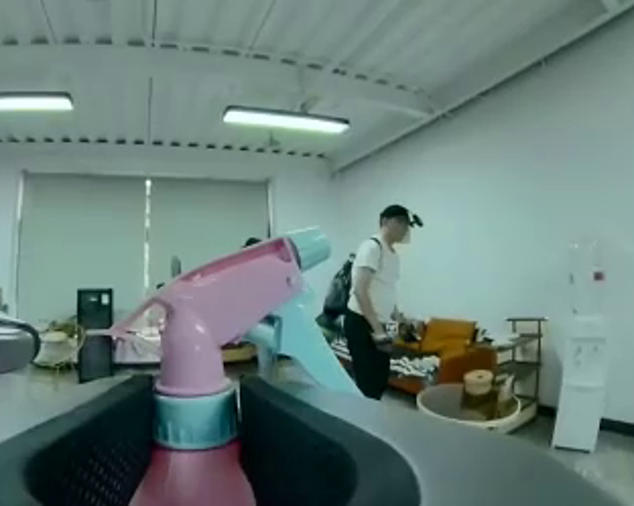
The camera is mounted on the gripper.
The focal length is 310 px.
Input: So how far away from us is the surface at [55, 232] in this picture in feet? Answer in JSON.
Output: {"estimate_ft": 9.0}
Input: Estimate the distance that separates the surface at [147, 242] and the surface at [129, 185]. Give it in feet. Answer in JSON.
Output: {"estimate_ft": 2.5}
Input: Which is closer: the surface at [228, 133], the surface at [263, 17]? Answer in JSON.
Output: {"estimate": "surface at [263, 17]"}
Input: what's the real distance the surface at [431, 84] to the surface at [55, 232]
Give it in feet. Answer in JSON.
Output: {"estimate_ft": 14.5}
